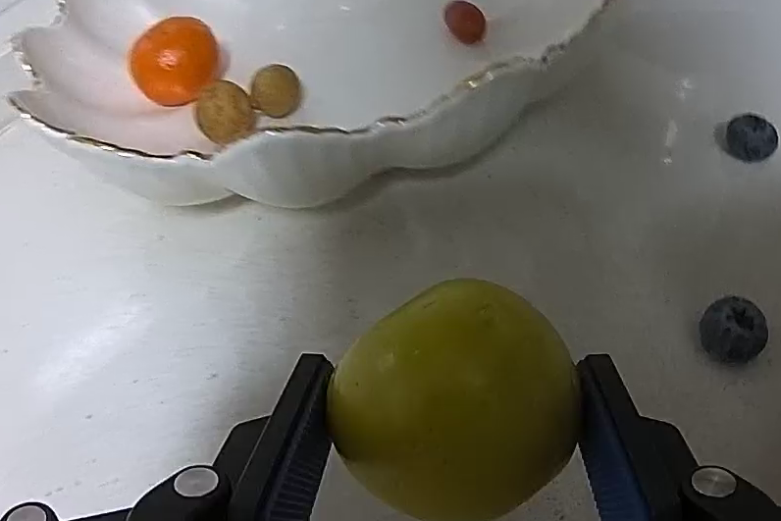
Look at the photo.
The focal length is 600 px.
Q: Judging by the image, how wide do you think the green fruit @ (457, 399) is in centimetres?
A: 4.4 cm
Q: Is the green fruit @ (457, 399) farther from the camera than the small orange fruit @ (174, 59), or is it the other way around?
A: the small orange fruit
